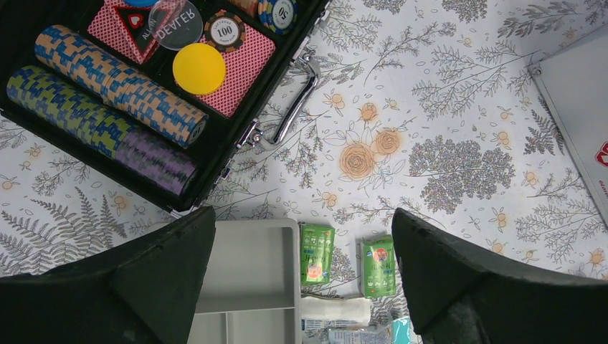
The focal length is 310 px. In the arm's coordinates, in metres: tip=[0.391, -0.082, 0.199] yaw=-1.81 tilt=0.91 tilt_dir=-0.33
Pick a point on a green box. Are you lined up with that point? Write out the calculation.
Green box: pixel (317, 236)
Spot straight below the gripper: (283, 198)
Offset right in the picture ≈ 0.034 m
Offset up in the picture ≈ -0.038 m
Picture right, in the arm's axes = (cos(yaw), sin(yaw)) = (cos(-1.81), sin(-1.81)) = (-0.237, -0.972)
Picture up, in the arm's axes = (-sin(yaw), cos(yaw)) = (0.972, -0.237)
Move = offset right × picture right + offset up × picture up = 0.034 × (-0.237, -0.972) + (-0.038) × (0.972, -0.237) = (-0.045, -0.024) m
Target = tip + move = (0.391, -0.082) + (-0.045, -0.024) = (0.346, -0.106) m
Distance to move = √((-0.045)² + (-0.024)²) = 0.051 m
Lined up (within 0.02 m)? 0.051 ≥ 0.02, so no
